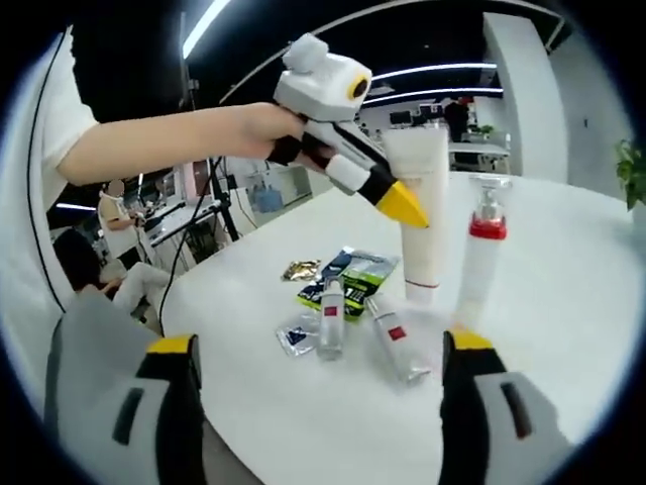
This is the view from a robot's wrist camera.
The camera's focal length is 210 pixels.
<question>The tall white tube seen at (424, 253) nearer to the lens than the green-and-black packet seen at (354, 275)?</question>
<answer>yes</answer>
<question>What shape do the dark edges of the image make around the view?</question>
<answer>A rounded, fisheye-style border</answer>
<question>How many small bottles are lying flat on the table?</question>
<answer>There are two small bottles lying on the table.</answer>
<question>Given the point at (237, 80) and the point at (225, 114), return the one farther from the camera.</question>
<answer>point at (237, 80)</answer>
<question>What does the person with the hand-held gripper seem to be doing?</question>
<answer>Handling toiletries on a table</answer>
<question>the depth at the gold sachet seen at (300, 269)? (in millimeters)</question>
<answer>395</answer>
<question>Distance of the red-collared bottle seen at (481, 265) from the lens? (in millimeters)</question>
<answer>146</answer>
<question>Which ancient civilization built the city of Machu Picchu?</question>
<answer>The Inca</answer>
